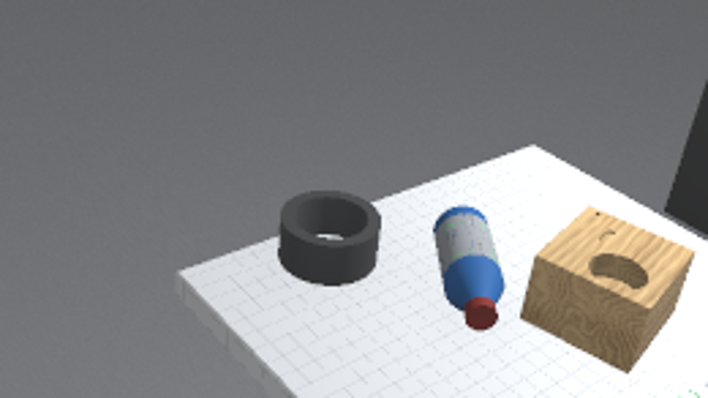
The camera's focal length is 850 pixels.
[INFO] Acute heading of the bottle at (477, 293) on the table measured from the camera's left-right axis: 89 degrees
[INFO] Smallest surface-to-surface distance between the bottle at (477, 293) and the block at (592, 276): 0.8in
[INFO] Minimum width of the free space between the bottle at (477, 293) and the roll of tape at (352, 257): 2.3in
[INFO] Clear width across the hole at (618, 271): 2.2in
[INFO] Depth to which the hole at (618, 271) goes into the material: 1.1in
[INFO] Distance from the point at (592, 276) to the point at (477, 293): 4.1in
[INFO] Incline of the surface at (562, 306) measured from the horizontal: 90 degrees
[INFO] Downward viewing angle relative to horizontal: 32 degrees
